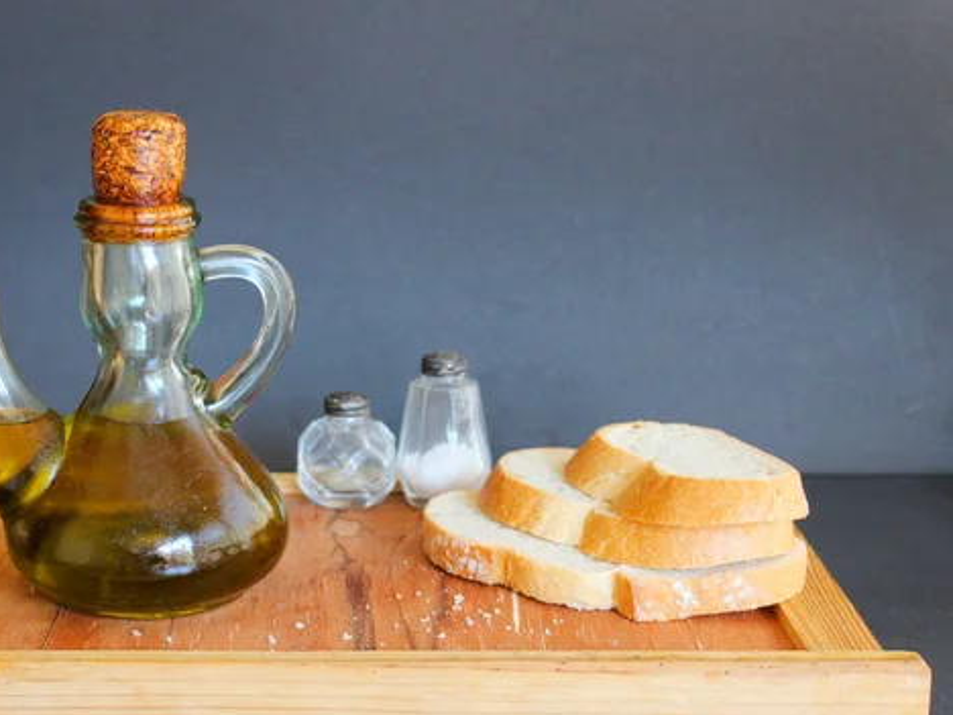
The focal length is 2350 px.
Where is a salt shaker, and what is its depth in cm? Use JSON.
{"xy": [442, 430], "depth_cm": 104.9}
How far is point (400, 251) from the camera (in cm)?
116.2
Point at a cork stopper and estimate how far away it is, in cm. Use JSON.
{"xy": [137, 180], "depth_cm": 85.7}
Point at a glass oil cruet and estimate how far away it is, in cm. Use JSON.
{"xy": [139, 412], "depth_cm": 89.3}
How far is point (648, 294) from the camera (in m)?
1.174
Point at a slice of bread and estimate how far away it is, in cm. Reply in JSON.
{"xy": [595, 577], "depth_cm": 91.3}
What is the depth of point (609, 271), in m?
1.170
